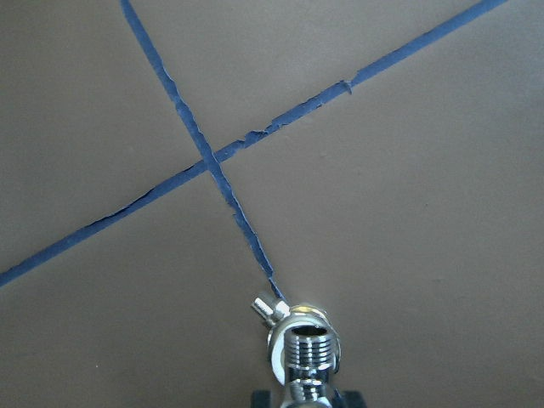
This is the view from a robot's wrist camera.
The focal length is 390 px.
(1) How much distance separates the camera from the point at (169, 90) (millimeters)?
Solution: 336
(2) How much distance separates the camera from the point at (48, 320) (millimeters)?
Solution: 322
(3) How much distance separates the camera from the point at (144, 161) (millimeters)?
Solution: 331
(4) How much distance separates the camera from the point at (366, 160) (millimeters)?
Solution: 311
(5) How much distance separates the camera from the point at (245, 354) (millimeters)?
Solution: 302
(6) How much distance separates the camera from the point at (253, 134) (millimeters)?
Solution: 323
